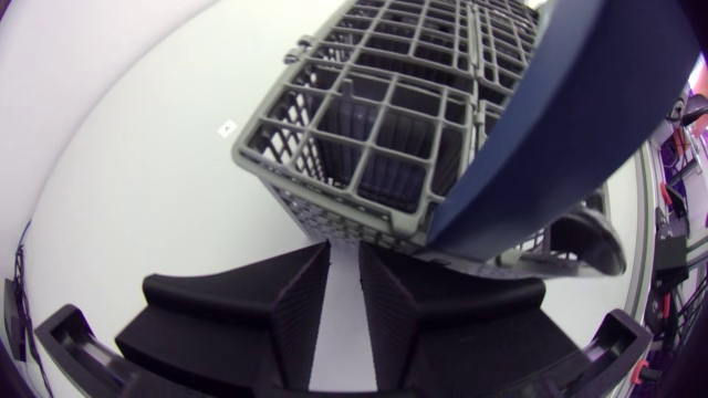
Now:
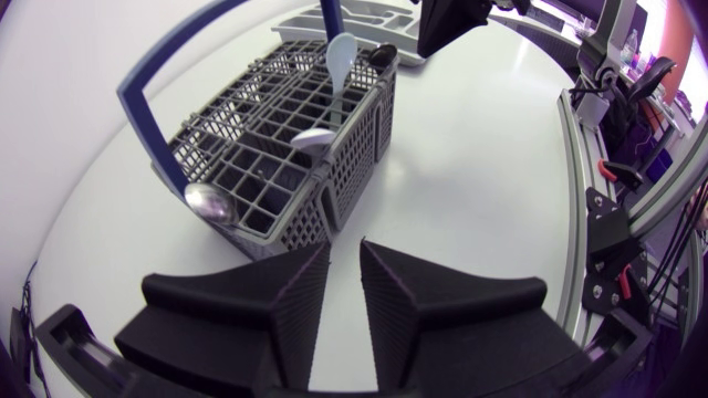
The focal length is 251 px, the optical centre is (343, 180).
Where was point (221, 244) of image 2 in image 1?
[296, 226]
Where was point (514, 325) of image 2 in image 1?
on the gripper
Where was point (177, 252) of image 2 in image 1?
[218, 232]
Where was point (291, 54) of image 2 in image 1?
out of view
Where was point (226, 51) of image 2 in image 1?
out of view
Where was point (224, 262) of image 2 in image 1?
hidden
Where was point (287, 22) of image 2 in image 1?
out of view
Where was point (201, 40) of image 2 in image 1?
out of view
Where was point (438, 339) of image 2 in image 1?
on the gripper
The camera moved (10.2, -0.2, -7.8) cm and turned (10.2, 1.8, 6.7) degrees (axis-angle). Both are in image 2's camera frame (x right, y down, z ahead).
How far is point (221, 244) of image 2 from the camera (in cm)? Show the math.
In image 1: (296, 226)
Lens distortion: too large to triangulate
Depth ≈ 25.5 cm
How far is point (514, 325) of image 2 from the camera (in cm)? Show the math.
In image 1: it moves with the camera, so can't triangulate
Depth ≈ 3.5 cm
